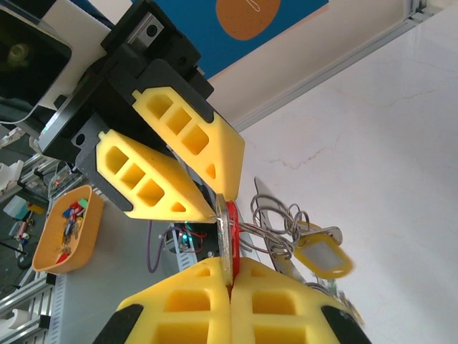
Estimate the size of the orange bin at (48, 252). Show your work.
True size ≈ 25.3 cm
Edges: (56, 273), (88, 185)
Apparent size = √((88 - 56)² + (273 - 185)²) = 94 px
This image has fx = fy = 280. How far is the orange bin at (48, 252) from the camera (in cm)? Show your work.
Depth = focal length × true size / apparent size = 280 × 25.3 / 94 = 75.4 cm
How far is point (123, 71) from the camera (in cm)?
13.1
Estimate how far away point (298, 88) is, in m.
0.803
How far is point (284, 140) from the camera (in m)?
0.688
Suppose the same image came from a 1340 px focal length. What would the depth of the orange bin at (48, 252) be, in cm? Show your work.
Depth = focal length × true size / apparent size = 1340 × 25.3 / 94 = 360.7 cm
